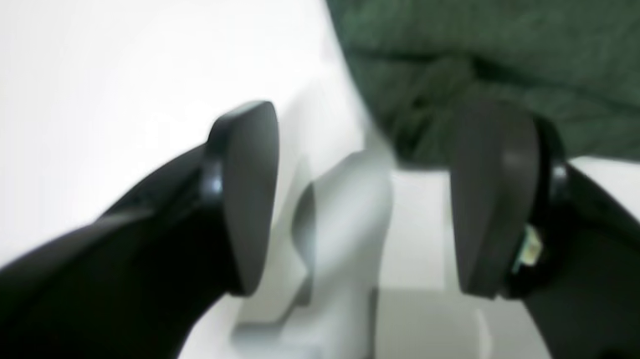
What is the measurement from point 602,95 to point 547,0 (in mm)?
41

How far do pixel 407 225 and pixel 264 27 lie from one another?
0.081 meters

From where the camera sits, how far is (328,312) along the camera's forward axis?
154 millimetres

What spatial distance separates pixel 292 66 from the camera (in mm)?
150

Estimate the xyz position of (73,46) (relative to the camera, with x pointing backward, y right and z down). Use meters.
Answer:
(-0.144, -0.072, -0.040)

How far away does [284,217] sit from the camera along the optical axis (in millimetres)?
151

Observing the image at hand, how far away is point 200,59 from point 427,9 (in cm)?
7.7

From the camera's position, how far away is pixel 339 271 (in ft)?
0.506

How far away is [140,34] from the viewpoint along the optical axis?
0.145 m

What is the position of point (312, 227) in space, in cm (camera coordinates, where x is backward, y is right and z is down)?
(-15.3, -0.2, 1.6)

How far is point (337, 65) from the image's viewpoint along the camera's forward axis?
0.151 metres

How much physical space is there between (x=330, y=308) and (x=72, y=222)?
0.082 metres

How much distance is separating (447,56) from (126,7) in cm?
10.3

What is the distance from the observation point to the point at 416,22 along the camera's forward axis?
0.498ft

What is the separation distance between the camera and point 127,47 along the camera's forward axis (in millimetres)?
145

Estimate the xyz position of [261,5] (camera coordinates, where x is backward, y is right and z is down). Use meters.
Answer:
(-0.148, -0.018, -0.056)

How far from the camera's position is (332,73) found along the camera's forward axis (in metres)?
0.151

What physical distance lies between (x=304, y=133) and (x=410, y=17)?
54 millimetres
